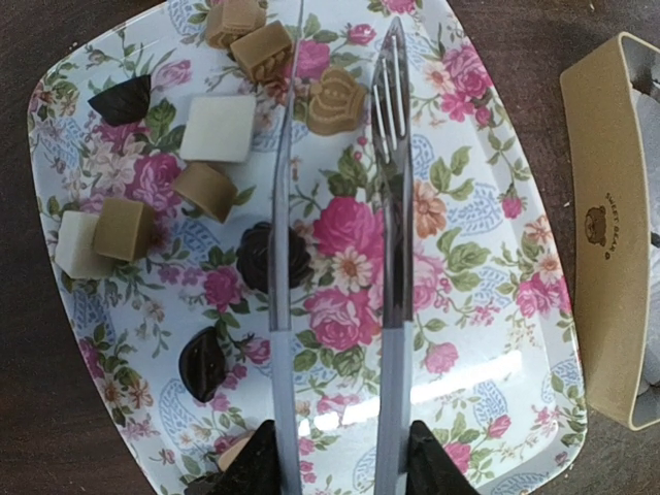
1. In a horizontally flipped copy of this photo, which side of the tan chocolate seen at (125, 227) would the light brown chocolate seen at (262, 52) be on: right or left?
left
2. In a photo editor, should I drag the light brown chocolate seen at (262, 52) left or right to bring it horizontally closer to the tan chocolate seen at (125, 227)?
left
